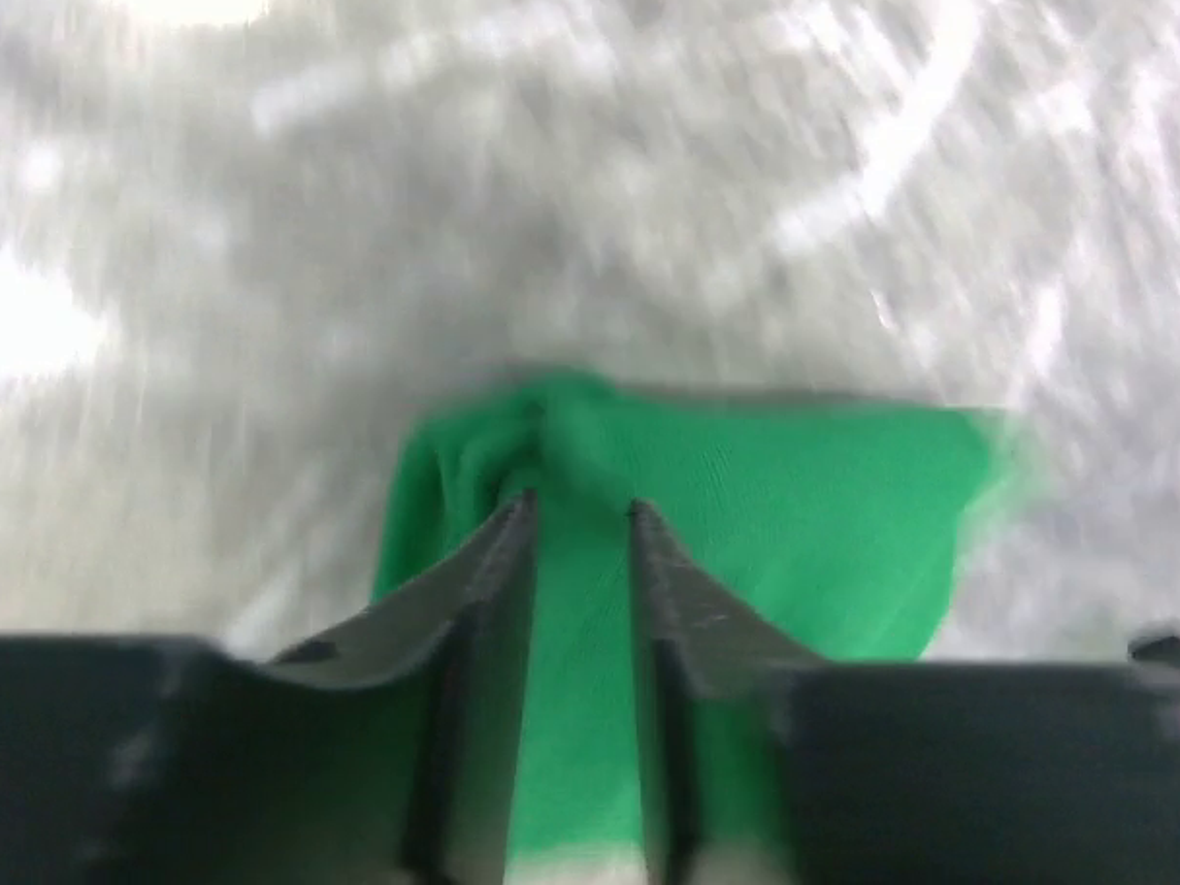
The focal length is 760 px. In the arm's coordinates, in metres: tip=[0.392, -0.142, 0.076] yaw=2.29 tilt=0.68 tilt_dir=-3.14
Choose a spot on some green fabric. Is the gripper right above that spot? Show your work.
Green fabric: at (819, 507)
Spot straight below the gripper: (493, 422)
Error right in the image ≈ 0.092 m
Error up in the image ≈ -0.035 m
Image right, in the arm's axes = (cos(yaw), sin(yaw)) = (cos(2.29), sin(2.29)) = (-0.659, 0.752)
Image up, in the arm's axes = (-sin(yaw), cos(yaw)) = (-0.752, -0.659)
Move = error right × image right + error up × image up = 0.092 × (-0.659, 0.752) + (-0.035) × (-0.752, -0.659) = (-0.034, 0.092) m
Target = tip + move = (0.392, -0.142) + (-0.034, 0.092) = (0.358, -0.050) m
Distance to move = √((-0.034)² + 0.092²) = 0.098 m
Lined up (within 0.02 m)? 0.098 ≥ 0.02, so no
